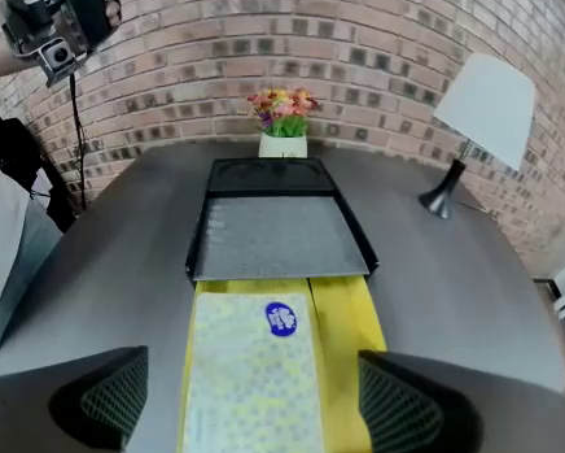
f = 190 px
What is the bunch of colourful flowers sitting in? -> A white pot
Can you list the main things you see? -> Potted flowers, a lamp, a black tray, a yellow object with a patterned white panel, a dark table, a brick wall, a camera device
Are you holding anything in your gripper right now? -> No, nothing
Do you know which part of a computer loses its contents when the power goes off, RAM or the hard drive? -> RAM
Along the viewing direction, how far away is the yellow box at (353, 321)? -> About 201 mm
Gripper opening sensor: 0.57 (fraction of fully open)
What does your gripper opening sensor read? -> 0.57 of fully open
